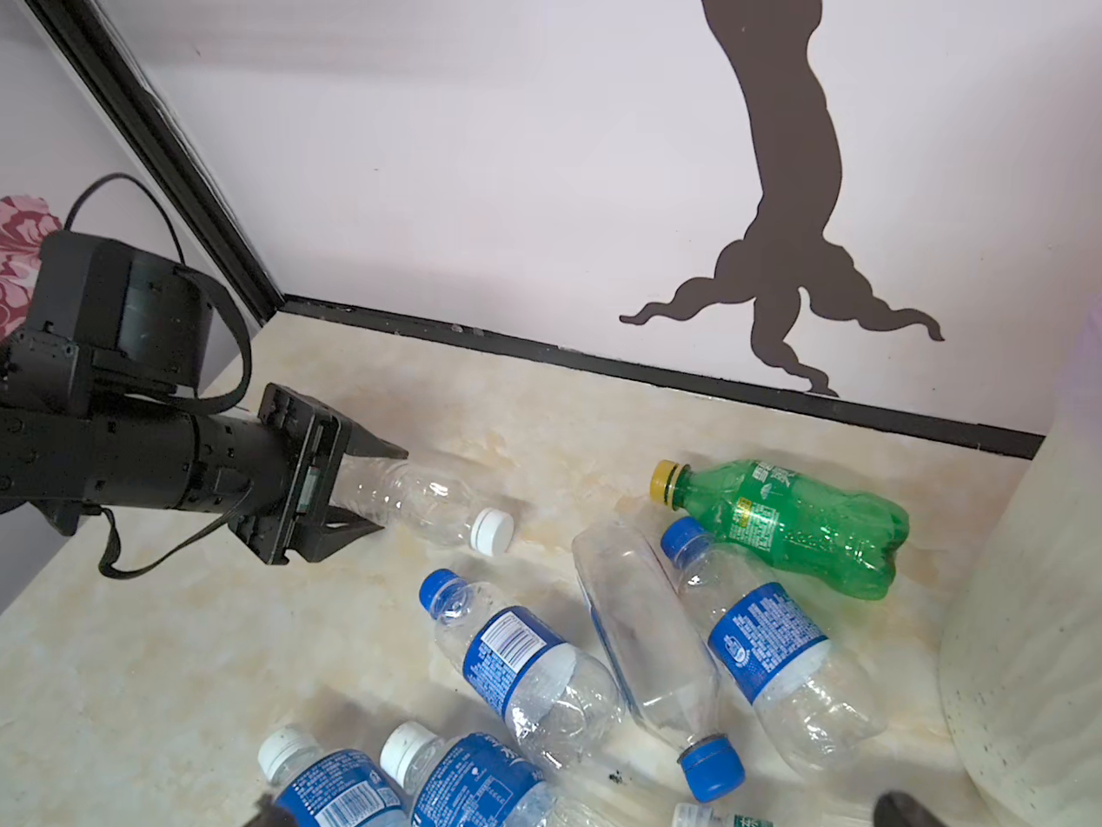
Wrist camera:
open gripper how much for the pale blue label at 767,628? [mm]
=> 52 mm.
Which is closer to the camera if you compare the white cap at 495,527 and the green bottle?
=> The green bottle.
